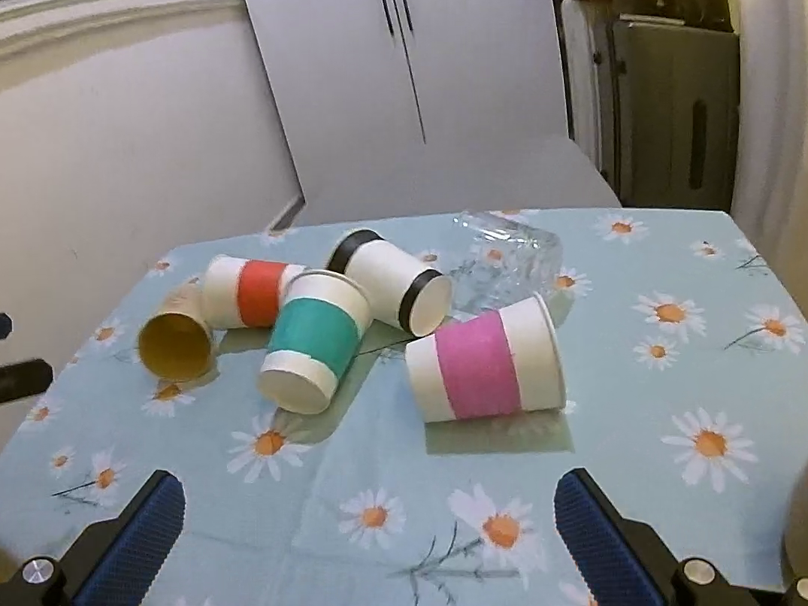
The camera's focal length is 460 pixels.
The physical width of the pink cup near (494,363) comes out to 2.4 inches.
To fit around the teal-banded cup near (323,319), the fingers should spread 2.5 inches.
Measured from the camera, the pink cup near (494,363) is 10.2 inches away.
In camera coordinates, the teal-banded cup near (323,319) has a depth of 12.9 inches.
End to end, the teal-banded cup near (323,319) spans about 4.3 inches.
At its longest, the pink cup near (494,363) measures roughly 3.6 inches.
